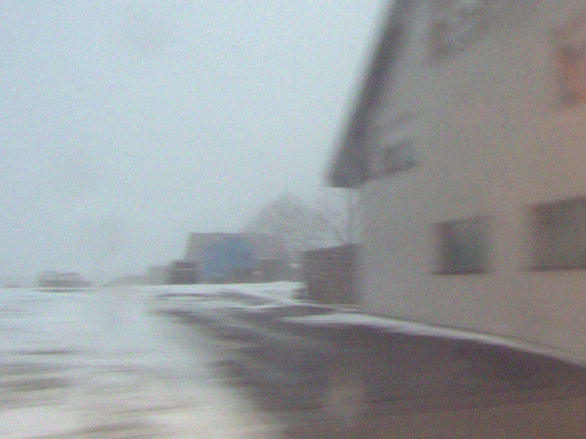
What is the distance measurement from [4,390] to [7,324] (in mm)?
7520

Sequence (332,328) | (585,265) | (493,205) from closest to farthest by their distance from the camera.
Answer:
(585,265) → (493,205) → (332,328)

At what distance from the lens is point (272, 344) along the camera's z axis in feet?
37.3

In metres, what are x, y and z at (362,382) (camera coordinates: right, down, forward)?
(0.90, 2.01, 7.82)

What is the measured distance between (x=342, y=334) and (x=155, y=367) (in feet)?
16.5

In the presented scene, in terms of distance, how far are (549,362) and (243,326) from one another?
26.1ft

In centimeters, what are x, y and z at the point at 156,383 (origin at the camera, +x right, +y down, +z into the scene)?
(-152, 180, 731)

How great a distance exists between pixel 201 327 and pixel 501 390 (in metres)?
8.86

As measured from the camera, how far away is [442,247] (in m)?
13.9

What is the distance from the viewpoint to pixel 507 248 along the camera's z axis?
36.3 ft

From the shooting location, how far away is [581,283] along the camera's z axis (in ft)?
30.1

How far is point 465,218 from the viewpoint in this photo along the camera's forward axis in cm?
1265

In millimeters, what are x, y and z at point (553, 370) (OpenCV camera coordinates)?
(3739, 2082, 8346)

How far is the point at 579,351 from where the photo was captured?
30.1 feet

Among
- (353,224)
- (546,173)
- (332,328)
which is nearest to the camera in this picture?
(546,173)

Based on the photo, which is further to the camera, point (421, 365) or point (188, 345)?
point (188, 345)

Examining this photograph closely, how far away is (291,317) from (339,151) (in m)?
4.71

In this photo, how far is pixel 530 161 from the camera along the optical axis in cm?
1045

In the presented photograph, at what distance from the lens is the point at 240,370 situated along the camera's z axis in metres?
8.77

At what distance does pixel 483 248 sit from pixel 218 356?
5360 mm

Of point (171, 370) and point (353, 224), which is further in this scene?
point (353, 224)

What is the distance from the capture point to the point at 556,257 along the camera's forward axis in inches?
395

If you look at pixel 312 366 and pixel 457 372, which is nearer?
pixel 457 372
